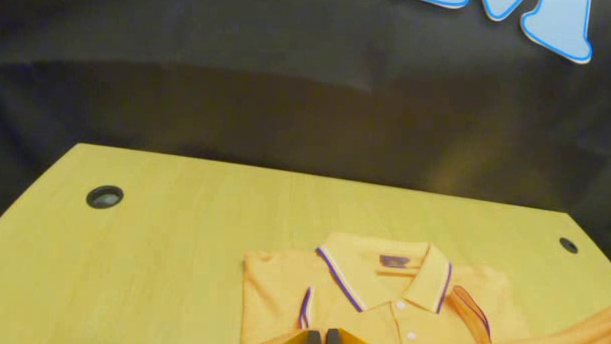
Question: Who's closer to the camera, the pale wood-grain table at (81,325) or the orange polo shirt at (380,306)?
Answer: the pale wood-grain table

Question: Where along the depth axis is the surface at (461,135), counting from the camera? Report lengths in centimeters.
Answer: approximately 53.1 cm

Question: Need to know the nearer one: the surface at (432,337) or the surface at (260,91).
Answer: the surface at (432,337)

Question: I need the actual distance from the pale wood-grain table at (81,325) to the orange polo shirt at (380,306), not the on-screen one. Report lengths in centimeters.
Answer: approximately 32.8 cm

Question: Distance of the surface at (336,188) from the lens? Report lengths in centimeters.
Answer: approximately 55.7 cm

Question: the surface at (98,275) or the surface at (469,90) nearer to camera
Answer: the surface at (98,275)

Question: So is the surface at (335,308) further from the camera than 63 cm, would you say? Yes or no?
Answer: no

